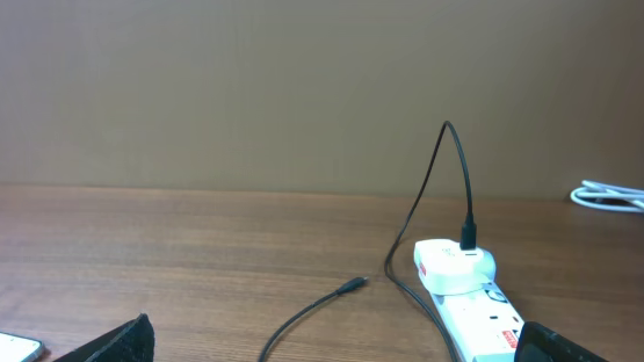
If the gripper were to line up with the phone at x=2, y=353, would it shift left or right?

left

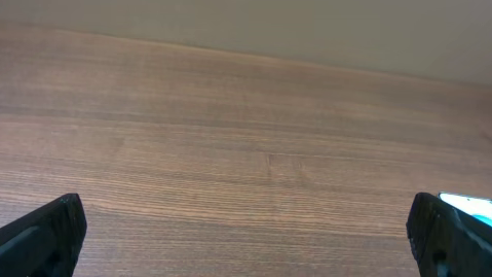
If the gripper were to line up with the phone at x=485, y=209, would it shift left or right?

right

